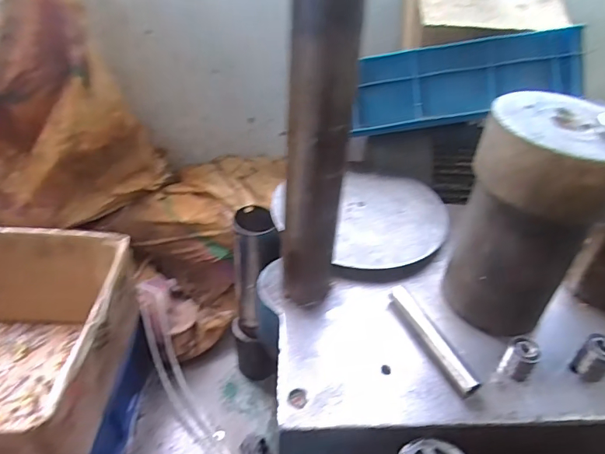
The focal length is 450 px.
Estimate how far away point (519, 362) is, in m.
0.48
